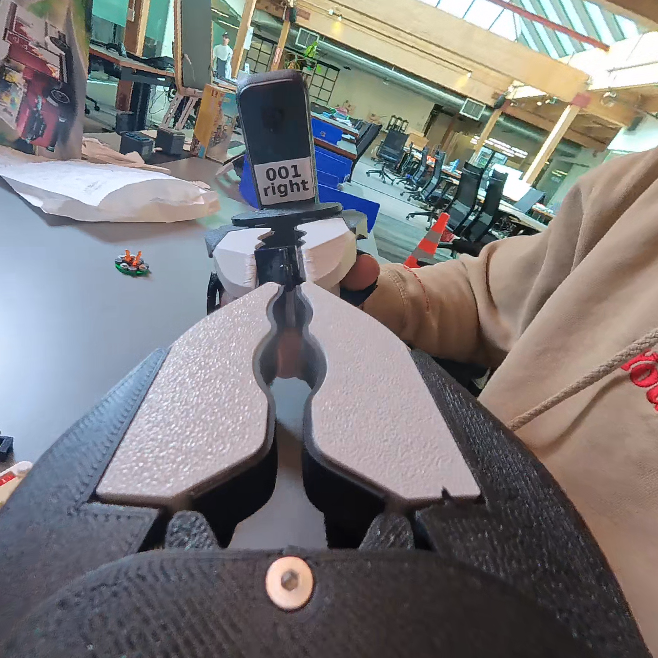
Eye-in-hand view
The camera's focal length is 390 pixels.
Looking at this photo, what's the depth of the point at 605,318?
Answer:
I'd estimate 0.263 m.
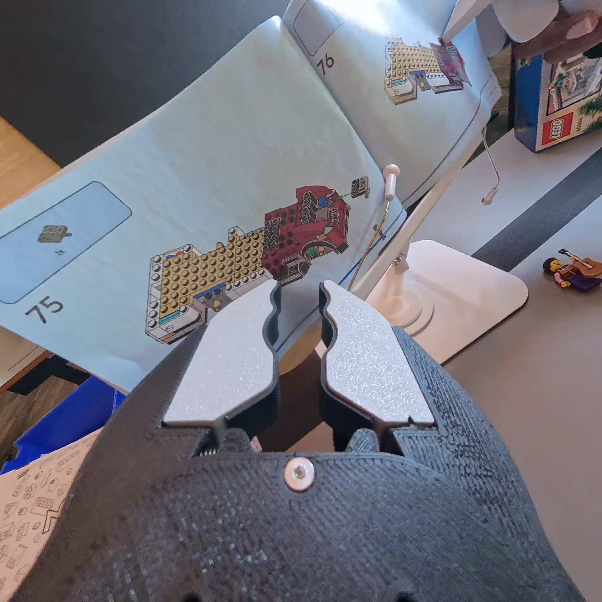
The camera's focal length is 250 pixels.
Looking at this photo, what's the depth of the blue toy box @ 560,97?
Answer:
I'd estimate 0.324 m.
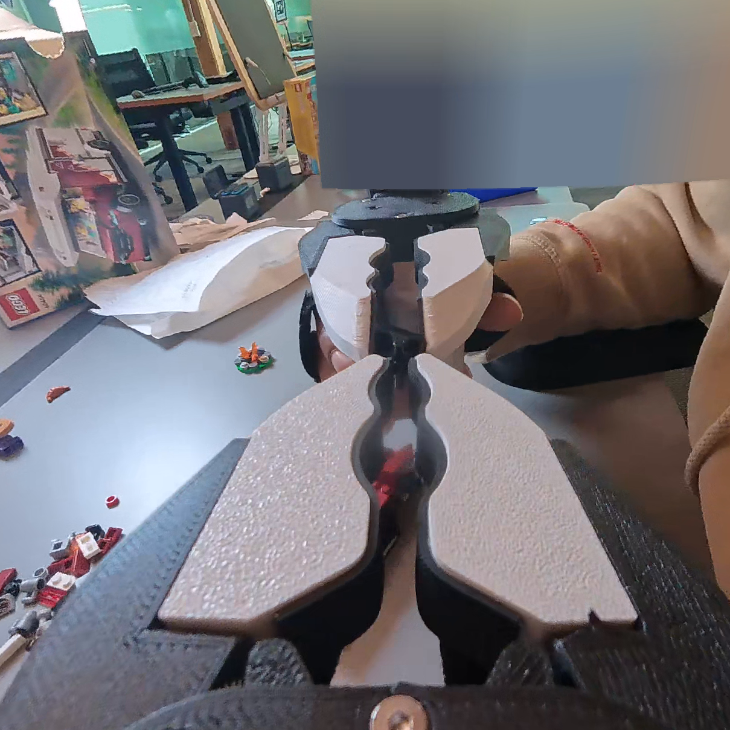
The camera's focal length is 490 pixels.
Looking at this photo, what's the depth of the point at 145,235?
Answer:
I'd estimate 0.669 m.
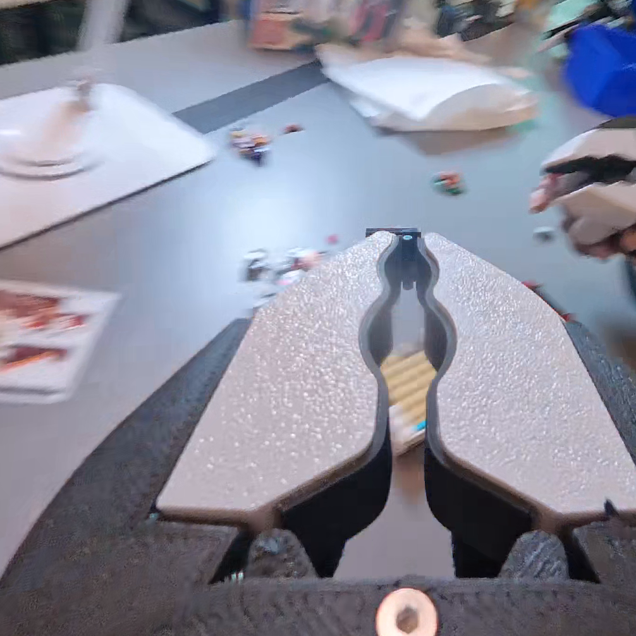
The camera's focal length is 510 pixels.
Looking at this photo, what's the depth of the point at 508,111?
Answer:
I'd estimate 0.610 m.
